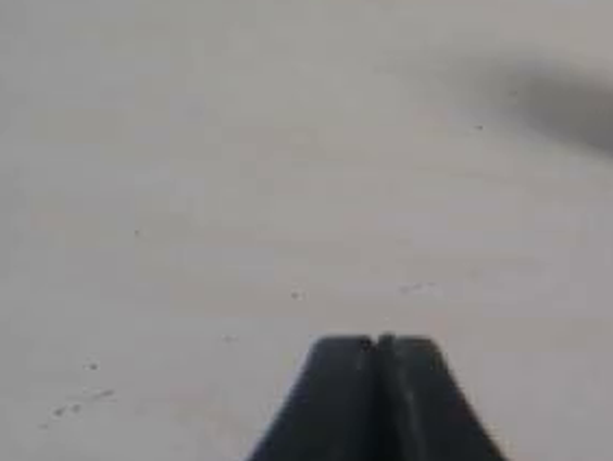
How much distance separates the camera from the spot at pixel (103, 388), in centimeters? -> around 34.1 cm
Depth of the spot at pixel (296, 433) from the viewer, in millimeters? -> around 94 mm
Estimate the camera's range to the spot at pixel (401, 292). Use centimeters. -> around 38.0 cm
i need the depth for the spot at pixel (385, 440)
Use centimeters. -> around 9.7 cm
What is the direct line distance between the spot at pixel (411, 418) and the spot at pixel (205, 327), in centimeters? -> around 27.0 cm
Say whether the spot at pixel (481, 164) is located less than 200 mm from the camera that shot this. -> no
